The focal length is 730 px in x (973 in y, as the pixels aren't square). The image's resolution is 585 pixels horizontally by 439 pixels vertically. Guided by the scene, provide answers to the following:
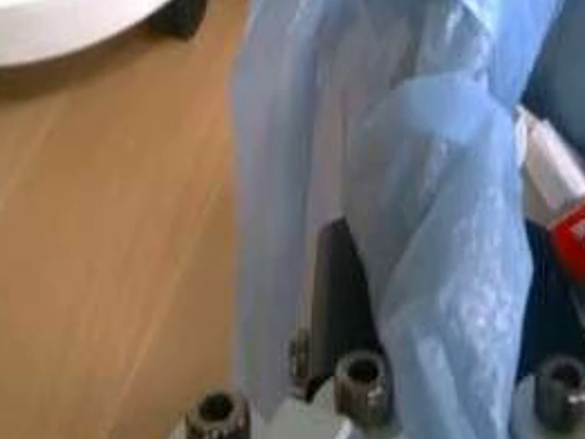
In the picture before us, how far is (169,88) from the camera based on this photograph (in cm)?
61.2

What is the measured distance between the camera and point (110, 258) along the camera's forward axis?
54.9 cm

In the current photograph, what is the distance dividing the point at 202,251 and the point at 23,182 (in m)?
0.144

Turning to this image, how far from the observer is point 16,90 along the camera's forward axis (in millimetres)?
606

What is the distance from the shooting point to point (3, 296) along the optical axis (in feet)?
1.755

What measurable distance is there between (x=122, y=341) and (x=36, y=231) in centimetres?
9.6

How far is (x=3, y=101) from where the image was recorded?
602 millimetres

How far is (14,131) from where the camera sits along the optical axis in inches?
23.26

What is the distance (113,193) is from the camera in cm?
57.1

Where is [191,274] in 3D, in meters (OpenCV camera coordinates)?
(-0.072, 0.030, 0.546)

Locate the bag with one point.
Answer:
(435, 330)

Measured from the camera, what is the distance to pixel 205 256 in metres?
0.552

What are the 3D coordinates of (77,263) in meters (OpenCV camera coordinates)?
(-0.155, 0.023, 0.547)
